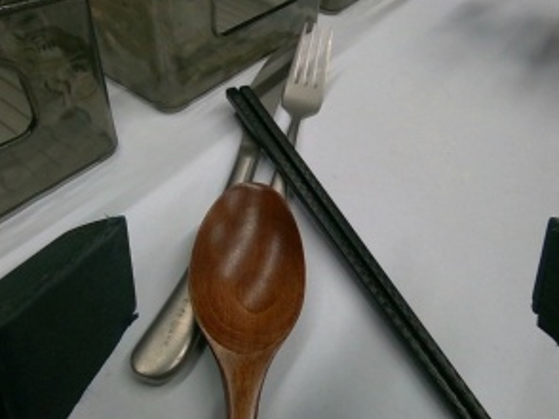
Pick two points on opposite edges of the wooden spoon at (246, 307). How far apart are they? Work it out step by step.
Actual size ≈ 3.7 cm
Opposite edges: (192, 307), (301, 307)
Size in pixels = 301 - 192 = 109 px
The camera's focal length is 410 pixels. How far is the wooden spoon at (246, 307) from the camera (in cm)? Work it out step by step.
Depth = focal length × actual size / size in pixels = 410 × 3.7 / 109 = 13.9 cm
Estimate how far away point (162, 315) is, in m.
0.14
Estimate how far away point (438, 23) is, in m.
0.34
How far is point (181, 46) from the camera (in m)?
0.20
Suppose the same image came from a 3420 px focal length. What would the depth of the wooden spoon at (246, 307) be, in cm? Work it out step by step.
Depth = focal length × actual size / size in pixels = 3420 × 3.7 / 109 = 116.1 cm
